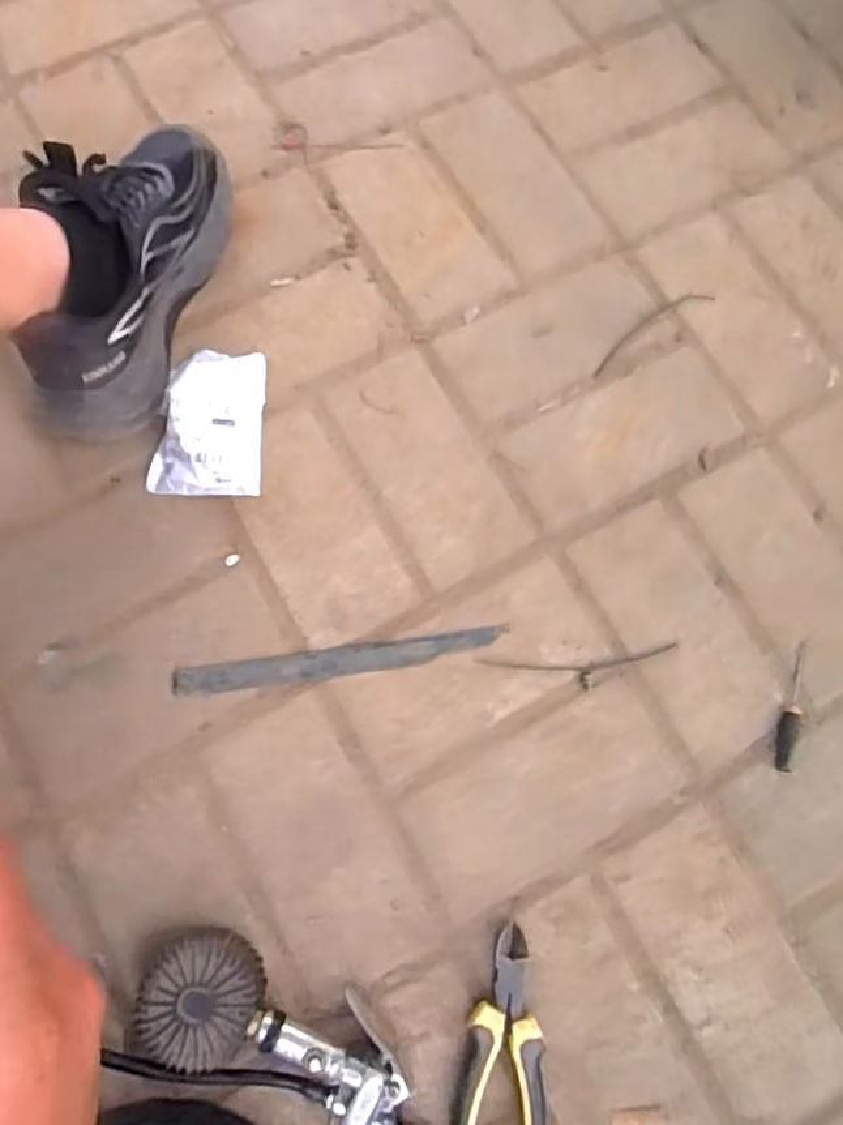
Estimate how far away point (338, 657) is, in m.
0.537
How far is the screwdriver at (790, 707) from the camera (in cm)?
54.1
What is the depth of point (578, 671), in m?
0.545
